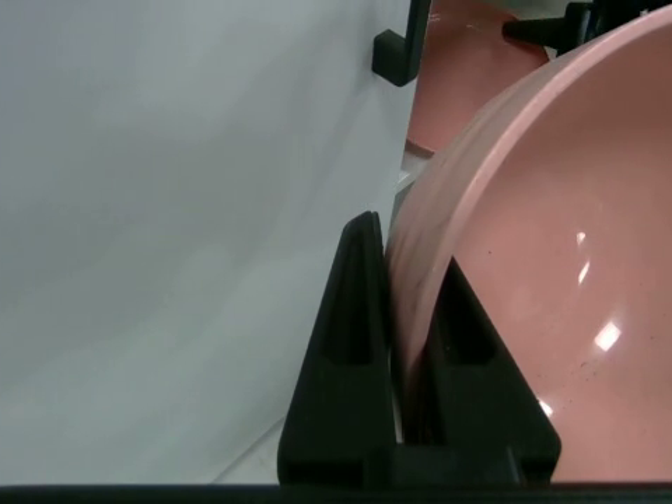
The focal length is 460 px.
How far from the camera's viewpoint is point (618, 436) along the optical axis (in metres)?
0.155

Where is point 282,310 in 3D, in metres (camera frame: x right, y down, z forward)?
(-0.036, 0.040, 0.313)

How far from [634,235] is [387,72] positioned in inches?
5.39

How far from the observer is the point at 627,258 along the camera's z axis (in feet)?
0.517

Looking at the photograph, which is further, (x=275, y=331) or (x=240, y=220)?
(x=275, y=331)

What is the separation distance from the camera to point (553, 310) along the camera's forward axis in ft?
0.526

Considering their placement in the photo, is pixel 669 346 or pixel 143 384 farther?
pixel 143 384

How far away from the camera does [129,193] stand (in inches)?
5.98

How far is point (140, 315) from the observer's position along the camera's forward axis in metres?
0.195

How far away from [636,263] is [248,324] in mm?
209

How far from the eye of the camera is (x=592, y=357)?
0.163 m

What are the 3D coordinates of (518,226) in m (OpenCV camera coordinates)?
(0.061, -0.009, 0.150)

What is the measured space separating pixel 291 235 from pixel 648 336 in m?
0.172

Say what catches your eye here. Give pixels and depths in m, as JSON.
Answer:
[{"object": "pink bowl", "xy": [612, 238], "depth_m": 0.157}]

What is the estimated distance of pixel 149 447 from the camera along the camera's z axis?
291mm

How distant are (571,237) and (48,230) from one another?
16.8 cm

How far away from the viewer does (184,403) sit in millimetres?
286

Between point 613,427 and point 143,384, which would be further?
point 143,384
